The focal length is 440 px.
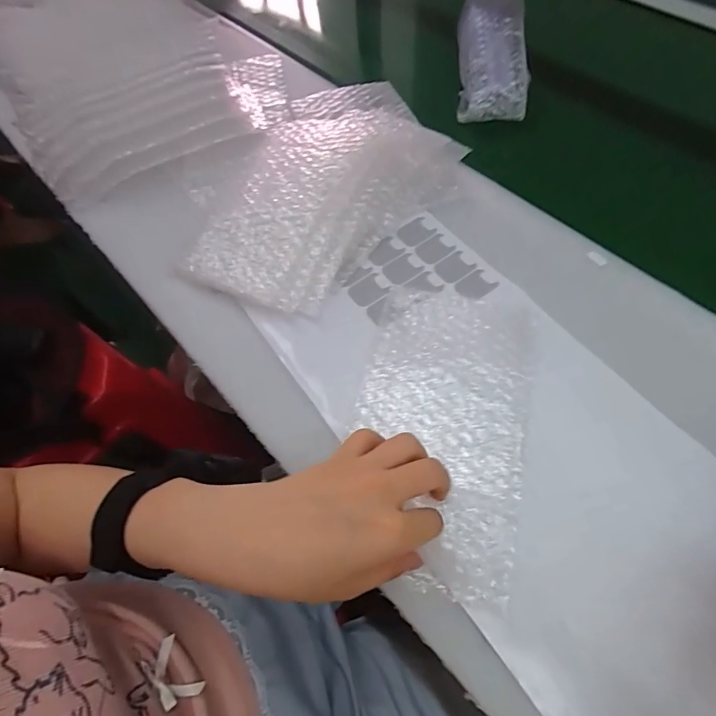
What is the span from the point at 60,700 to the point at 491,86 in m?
0.578

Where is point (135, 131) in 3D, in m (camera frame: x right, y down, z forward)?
(-0.217, -0.221, 0.427)

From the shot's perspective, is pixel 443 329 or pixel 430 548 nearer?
pixel 430 548

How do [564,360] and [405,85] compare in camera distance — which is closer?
[564,360]

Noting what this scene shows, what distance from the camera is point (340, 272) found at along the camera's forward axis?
0.375 m

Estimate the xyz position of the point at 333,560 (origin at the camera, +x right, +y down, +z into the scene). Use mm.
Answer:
(-12, 95, 207)

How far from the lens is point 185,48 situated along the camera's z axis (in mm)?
457

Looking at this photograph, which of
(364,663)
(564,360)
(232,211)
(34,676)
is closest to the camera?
(34,676)

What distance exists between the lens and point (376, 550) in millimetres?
211

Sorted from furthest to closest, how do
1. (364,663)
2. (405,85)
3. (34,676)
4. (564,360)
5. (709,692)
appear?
1. (405,85)
2. (364,663)
3. (564,360)
4. (709,692)
5. (34,676)

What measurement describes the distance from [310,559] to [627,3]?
2.782 ft

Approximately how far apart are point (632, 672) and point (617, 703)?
0.72 inches

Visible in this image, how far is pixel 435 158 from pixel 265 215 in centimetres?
17.8

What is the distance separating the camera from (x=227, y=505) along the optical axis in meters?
0.232

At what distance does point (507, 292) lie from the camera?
0.364 m

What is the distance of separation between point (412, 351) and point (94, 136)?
0.379 meters

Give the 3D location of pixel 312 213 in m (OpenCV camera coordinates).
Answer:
(-0.038, -0.120, 0.367)

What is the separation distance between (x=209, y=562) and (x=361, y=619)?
0.380 meters

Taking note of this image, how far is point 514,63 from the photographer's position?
1.497ft

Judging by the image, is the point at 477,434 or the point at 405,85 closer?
the point at 477,434

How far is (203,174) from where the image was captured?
43.2 centimetres

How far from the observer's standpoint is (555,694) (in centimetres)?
25.6

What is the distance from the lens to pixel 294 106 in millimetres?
493
